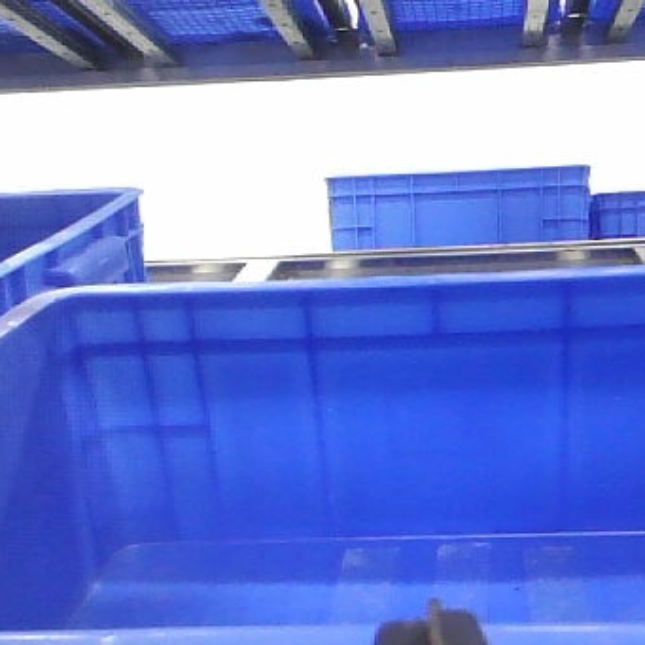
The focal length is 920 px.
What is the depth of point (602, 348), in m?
0.492
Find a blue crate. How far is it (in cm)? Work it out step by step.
Location: (536, 203)
Edge pixels: (331, 214), (586, 202)
Apparent span = √((586 - 331)² + (214 - 202)²) = 255 px
Physical span ≈ 39.7 cm
Distance = focal length × physical span / apparent span = 920 × 39.7 / 255 = 143.2 cm
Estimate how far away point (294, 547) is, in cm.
54.2
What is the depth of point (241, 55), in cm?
198.3
